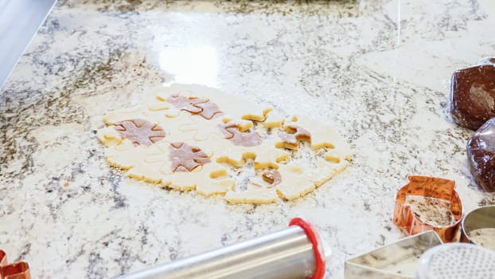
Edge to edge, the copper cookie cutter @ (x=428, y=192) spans 8.0 cm.
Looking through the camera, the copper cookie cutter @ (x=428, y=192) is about 100.6 cm away.
